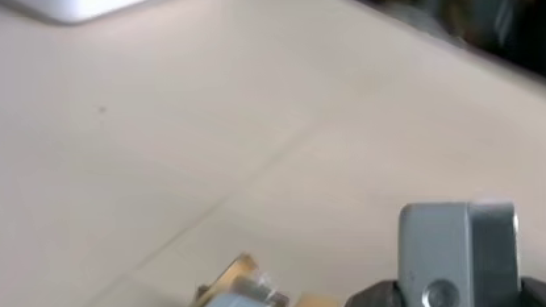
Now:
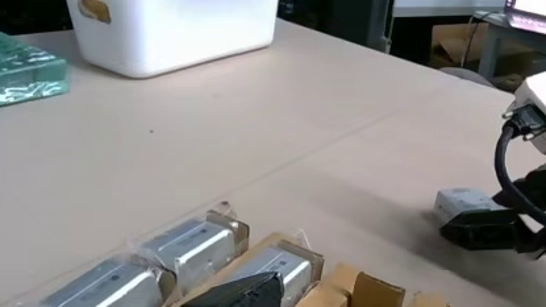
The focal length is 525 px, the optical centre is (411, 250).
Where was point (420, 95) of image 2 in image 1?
[395, 61]
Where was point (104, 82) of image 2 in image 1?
[22, 26]
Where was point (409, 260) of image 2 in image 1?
hidden
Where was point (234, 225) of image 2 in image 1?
[271, 297]
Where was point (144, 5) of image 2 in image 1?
out of view
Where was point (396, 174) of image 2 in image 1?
[393, 177]
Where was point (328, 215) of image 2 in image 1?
[334, 238]
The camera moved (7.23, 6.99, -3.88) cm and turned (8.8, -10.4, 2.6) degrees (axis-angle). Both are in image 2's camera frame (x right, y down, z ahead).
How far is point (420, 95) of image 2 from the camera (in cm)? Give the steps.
In image 1: (395, 61)
Lens distortion: small
Corrected for the turn = (395, 61) rotated by (-8.8, 10.4, -2.6) degrees = (483, 146)
Shift in x = 483 - 420 = 63 px
Pixels from centre = 483 - 411 = 72 px
Depth = (focal length × move right - pixels from centre × move ahead) / shift = (525 × 7.23 - 72 × (-3.88)) / 63 = (3795.75 - (-279.36)) / 63 = 4075.11 / 63 = 64.7 cm
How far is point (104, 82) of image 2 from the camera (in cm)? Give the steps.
In image 1: (22, 26)
Lens distortion: too large to triangulate
Depth ≈ 50.2 cm
